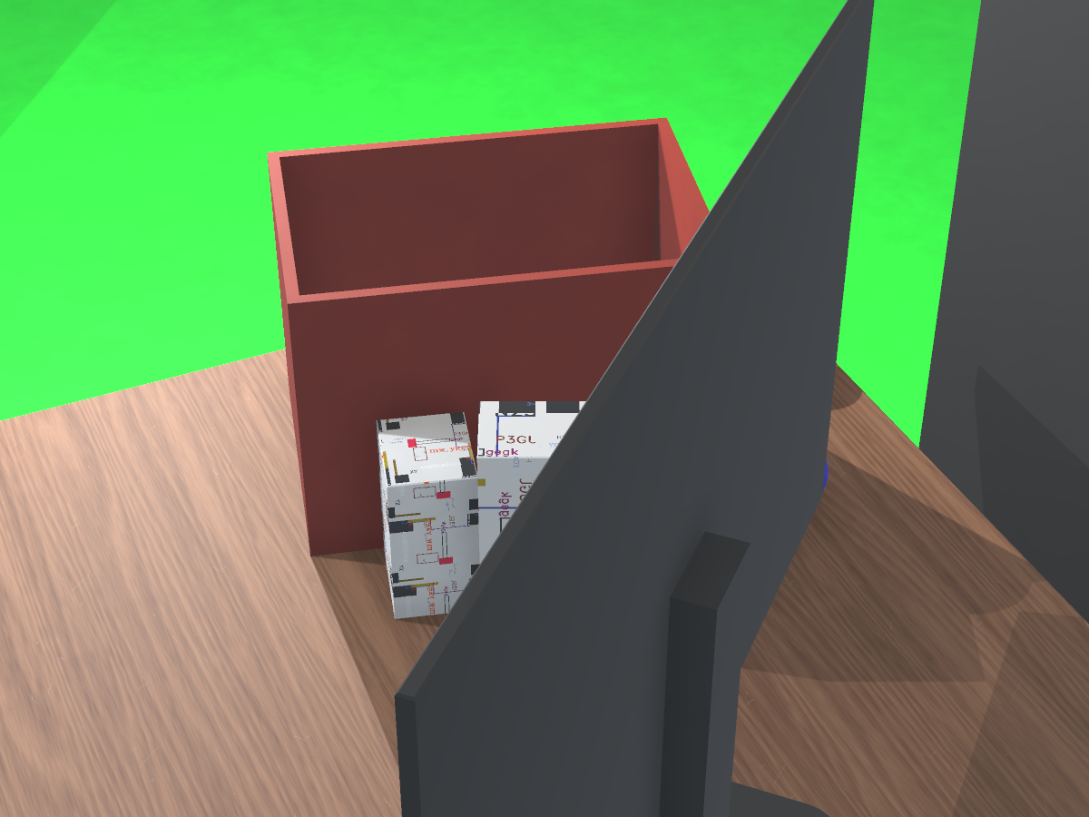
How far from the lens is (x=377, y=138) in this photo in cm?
321.5

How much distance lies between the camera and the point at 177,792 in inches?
51.32

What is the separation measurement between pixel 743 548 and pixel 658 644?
6.9cm

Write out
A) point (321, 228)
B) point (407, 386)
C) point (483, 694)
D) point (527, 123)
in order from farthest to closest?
point (527, 123) > point (321, 228) > point (407, 386) > point (483, 694)

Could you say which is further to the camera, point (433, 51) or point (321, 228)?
point (433, 51)

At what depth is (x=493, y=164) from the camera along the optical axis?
60.52 inches

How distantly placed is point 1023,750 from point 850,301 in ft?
5.150

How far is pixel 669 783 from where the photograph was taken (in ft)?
3.658

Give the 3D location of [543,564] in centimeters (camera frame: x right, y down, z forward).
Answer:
(-0.1, 6.2, 81.9)

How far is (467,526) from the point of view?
1.390m

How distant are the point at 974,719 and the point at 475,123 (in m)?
2.046

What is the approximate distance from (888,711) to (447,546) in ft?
1.032

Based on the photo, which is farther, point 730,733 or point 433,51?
point 433,51

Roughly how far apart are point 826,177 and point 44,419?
2.372 feet

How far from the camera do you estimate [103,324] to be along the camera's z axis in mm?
2810

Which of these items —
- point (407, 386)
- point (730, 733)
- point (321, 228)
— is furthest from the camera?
point (321, 228)

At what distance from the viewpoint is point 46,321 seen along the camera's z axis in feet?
9.236

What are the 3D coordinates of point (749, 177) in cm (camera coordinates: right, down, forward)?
(9.9, -11.2, 99.4)

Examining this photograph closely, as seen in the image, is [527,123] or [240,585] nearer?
[240,585]

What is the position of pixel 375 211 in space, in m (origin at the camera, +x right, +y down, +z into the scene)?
(-0.127, -0.147, 1.544)

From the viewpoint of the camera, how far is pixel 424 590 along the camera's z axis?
1.418 meters

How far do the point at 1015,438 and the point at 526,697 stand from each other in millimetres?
1193

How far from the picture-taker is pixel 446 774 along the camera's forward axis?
0.766m
